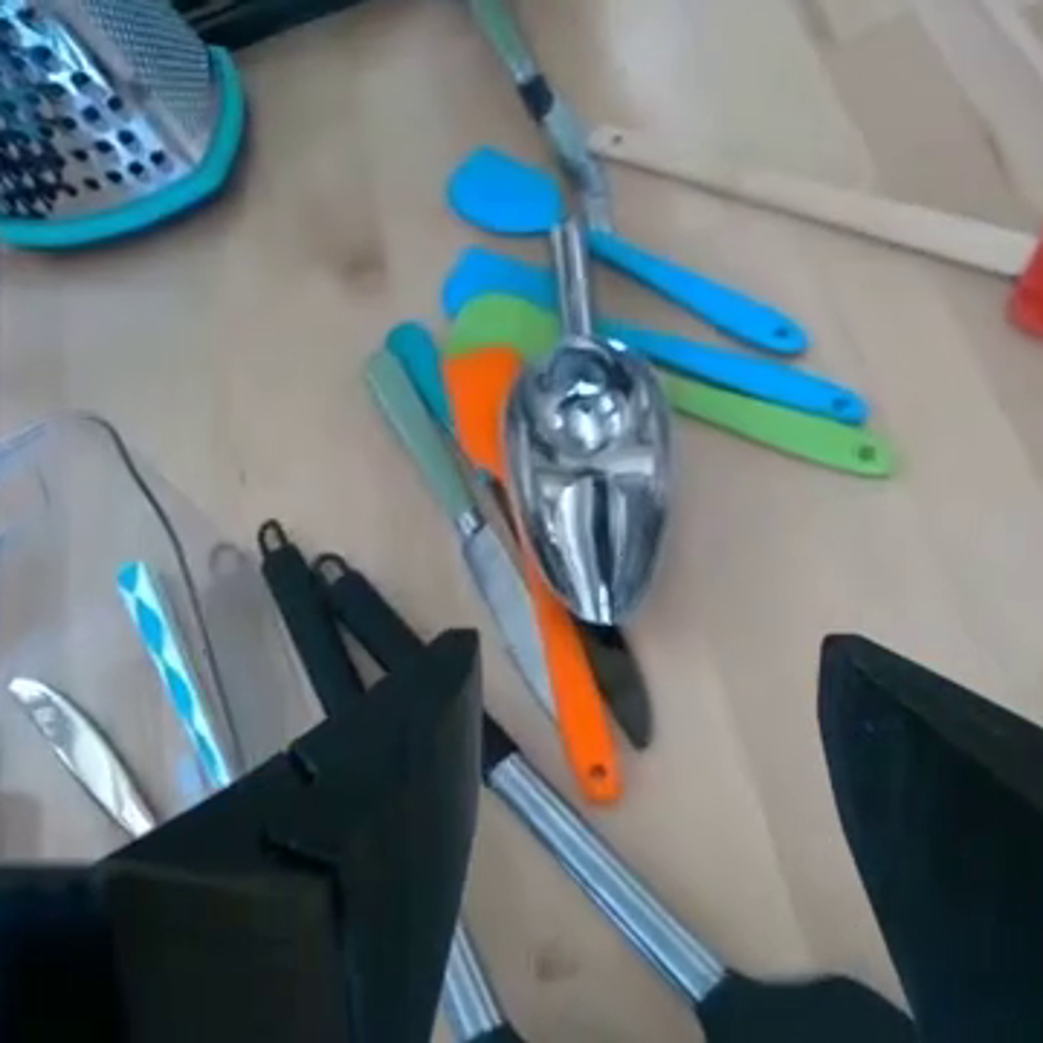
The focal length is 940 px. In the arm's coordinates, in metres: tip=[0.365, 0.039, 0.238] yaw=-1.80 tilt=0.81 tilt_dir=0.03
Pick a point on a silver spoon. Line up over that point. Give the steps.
Silver spoon: pixel (592, 476)
Going straight down, the gripper lands at: (783, 846)
Offset right in the image ≈ -0.060 m
Offset up in the image ≈ 0.134 m
Image right, in the arm's axes = (cos(yaw), sin(yaw)) = (cos(-1.80), sin(-1.80)) = (-0.227, -0.974)
Image up, in the arm's axes = (-sin(yaw), cos(yaw)) = (0.974, -0.227)
Move = offset right × image right + offset up × image up = -0.060 × (-0.227, -0.974) + 0.134 × (0.974, -0.227) = (0.144, 0.028) m
New position = tip + move = (0.365, 0.039) + (0.144, 0.028) = (0.509, 0.067) m
Distance to move = √(0.144² + 0.028²) = 0.147 m
Lined up already (within 0.02 m)? 0.147 ≥ 0.02, so no
